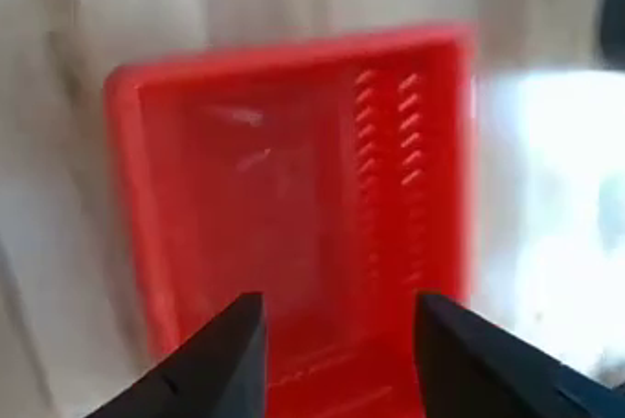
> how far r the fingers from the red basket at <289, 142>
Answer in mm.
roughly 147 mm
